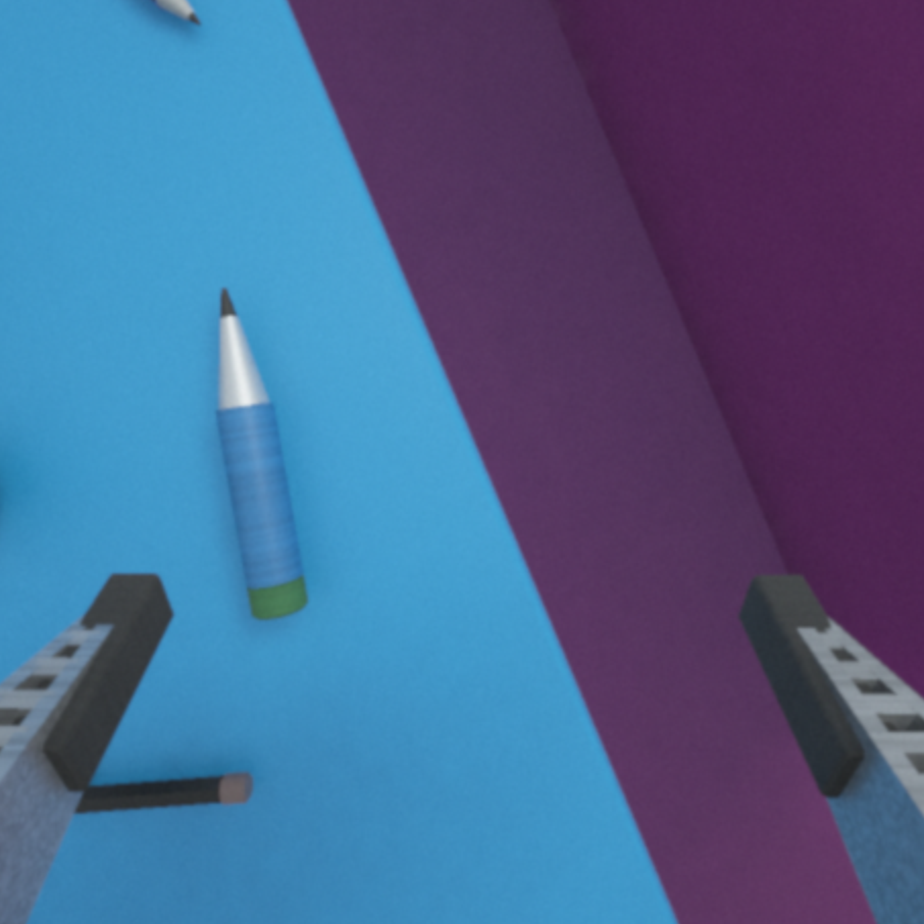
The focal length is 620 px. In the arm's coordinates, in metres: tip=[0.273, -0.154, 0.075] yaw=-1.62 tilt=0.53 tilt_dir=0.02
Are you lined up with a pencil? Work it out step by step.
Pencil: pixel (168, 794)
Where the gripper would land: (472, 499)
Offset right in the image ≈ -0.102 m
Offset up in the image ≈ -0.100 m
Image right, in the arm's axes = (cos(yaw), sin(yaw)) = (cos(-1.62), sin(-1.62)) = (-0.049, -0.999)
Image up, in the arm's axes = (-sin(yaw), cos(yaw)) = (0.999, -0.049)
Move = offset right × image right + offset up × image up = -0.102 × (-0.049, -0.999) + (-0.100) × (0.999, -0.049) = (-0.095, 0.107) m
New position = tip + move = (0.273, -0.154) + (-0.095, 0.107) = (0.178, -0.047) m
Length of the move = √((-0.095)² + 0.107²) = 0.143 m
Lined up (within 0.02 m)? 0.143 ≥ 0.02, so no
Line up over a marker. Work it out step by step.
Marker: pixel (258, 478)
Where the gripper would land: (472, 499)
Offset right in the image ≈ -0.068 m
Offset up in the image ≈ 0.009 m
Image right, in the arm's axes = (cos(yaw), sin(yaw)) = (cos(-1.62), sin(-1.62)) = (-0.049, -0.999)
Image up, in the arm's axes = (-sin(yaw), cos(yaw)) = (0.999, -0.049)
Move = offset right × image right + offset up × image up = -0.068 × (-0.049, -0.999) + 0.009 × (0.999, -0.049) = (0.012, 0.067) m
New position = tip + move = (0.273, -0.154) + (0.012, 0.067) = (0.285, -0.087) m
Length of the move = √(0.012² + 0.067²) = 0.068 m
Lined up before the move (within 0.02 m)? 0.068 ≥ 0.02, so no
